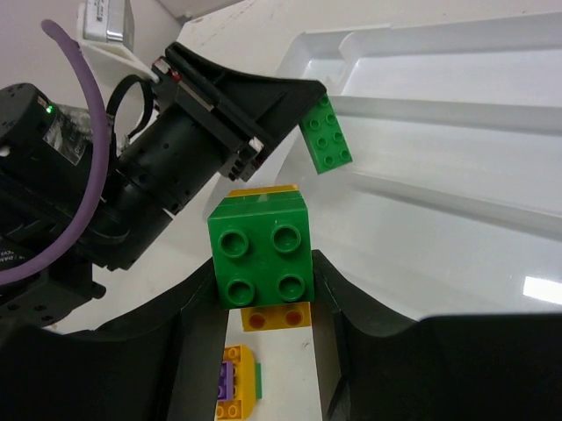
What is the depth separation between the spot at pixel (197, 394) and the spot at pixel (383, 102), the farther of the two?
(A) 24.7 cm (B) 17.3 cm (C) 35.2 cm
A
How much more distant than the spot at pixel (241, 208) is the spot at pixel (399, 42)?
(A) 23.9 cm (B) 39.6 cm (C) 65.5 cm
A
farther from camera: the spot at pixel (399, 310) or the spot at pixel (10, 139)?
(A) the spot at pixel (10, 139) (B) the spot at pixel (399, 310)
B
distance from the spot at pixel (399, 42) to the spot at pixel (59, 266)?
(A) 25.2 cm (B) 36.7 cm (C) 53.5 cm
B
